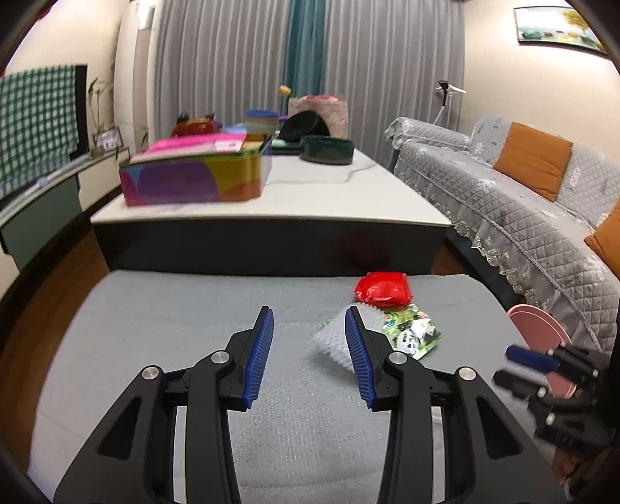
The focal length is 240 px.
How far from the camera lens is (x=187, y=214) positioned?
0.292 meters

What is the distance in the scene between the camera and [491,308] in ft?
1.017

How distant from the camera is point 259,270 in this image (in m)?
0.344

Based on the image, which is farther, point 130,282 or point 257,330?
point 130,282

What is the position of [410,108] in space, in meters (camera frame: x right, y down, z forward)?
(0.947, -1.363, 1.814)

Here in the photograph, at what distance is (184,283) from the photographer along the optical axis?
321 millimetres

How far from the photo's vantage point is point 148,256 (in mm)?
317

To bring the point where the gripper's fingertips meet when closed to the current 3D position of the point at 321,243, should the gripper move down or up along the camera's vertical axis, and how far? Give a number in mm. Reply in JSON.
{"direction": "up", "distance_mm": 48}

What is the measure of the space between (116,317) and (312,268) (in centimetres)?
30.5

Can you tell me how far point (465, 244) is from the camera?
0.904 m

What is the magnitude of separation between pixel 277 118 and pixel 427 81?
1943 millimetres

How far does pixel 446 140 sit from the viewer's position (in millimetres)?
1486

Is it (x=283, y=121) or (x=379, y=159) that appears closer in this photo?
(x=283, y=121)

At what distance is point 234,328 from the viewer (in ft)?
0.877

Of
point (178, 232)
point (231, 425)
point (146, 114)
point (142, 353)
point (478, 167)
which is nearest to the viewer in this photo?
point (231, 425)

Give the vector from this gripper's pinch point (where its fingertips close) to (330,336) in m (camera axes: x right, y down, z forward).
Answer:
(0.020, 0.047, 0.093)

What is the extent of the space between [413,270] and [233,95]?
2.050 metres

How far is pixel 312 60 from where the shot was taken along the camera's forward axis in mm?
1503

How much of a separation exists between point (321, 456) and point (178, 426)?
13.6 cm

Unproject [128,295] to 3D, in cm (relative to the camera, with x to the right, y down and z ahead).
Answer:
(-27.9, 6.5, 28.4)

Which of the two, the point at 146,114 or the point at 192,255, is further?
the point at 146,114

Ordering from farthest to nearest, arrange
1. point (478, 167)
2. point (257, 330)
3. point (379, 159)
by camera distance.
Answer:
point (379, 159) → point (478, 167) → point (257, 330)

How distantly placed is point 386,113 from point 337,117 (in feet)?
4.896

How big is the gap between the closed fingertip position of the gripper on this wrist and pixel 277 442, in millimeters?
141

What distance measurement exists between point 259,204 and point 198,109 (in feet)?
6.619

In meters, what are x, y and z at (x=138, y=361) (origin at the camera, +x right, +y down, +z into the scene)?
(-0.202, 0.127, 0.204)

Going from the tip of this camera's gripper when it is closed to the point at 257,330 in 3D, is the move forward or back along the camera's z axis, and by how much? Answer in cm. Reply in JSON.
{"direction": "back", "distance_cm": 3.4}
